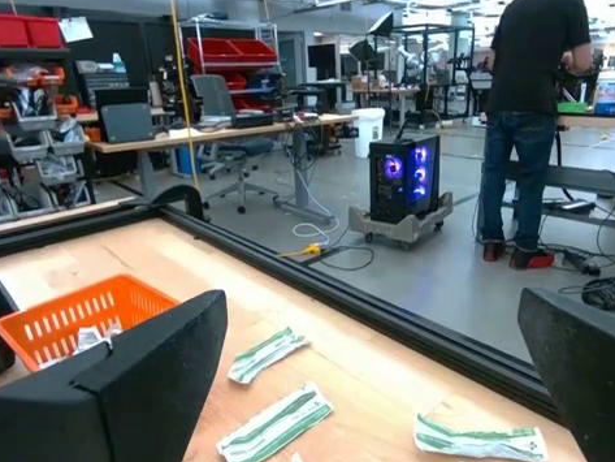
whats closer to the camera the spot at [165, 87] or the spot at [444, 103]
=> The spot at [165, 87]
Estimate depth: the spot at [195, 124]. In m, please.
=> Roughly 2.48 m
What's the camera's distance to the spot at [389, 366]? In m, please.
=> Roughly 0.35 m
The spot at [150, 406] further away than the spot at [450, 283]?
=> No
